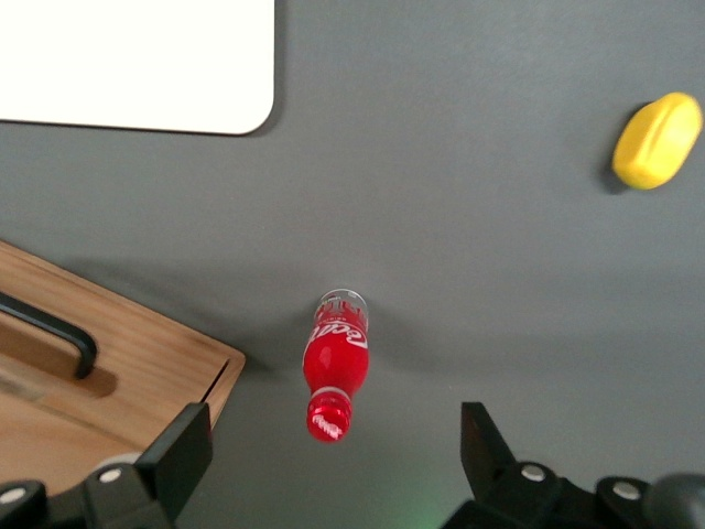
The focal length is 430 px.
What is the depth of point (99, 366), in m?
0.31
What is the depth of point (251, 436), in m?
0.47
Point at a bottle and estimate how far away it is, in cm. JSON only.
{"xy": [336, 358], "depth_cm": 30.7}
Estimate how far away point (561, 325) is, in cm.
43.8
